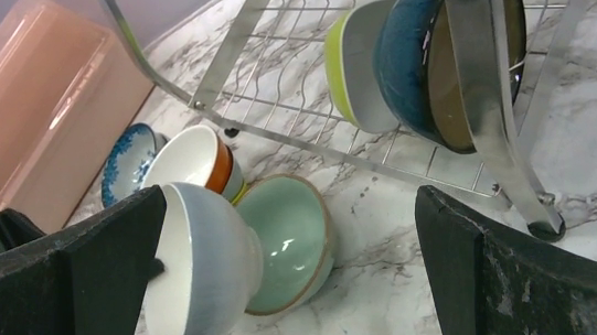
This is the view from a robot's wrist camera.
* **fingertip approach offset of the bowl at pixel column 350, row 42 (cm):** 17
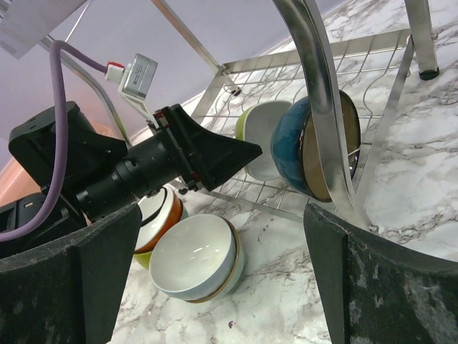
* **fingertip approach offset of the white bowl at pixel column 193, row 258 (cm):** 8
